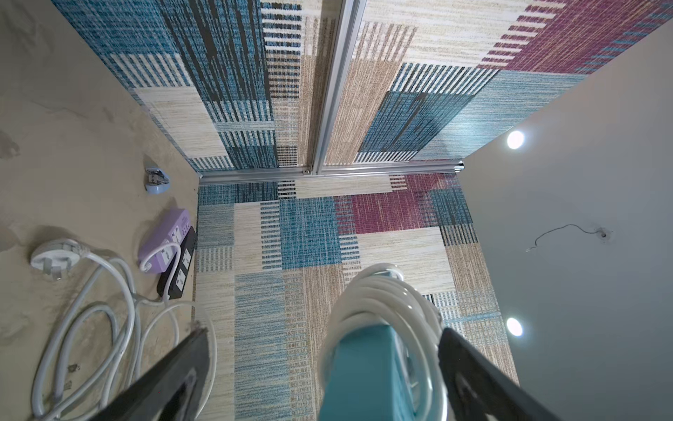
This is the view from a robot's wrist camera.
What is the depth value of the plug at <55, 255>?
9.7 in
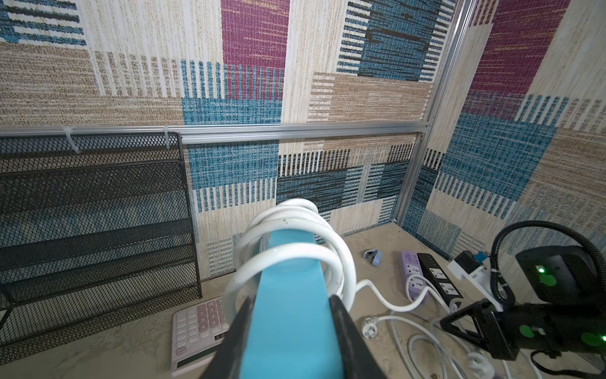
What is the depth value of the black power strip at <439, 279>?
23.5 in
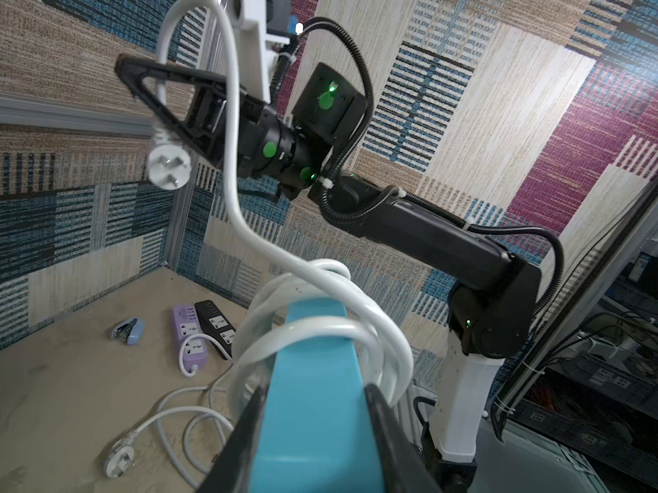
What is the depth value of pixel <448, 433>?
17.0 in
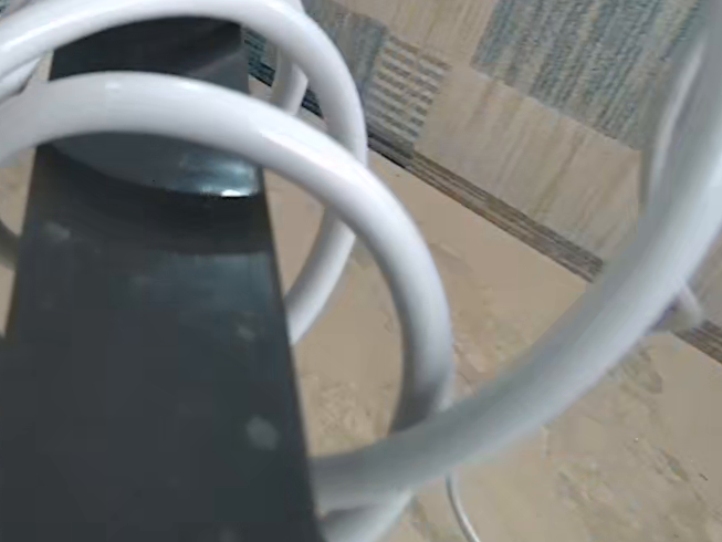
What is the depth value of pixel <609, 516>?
23.5 in
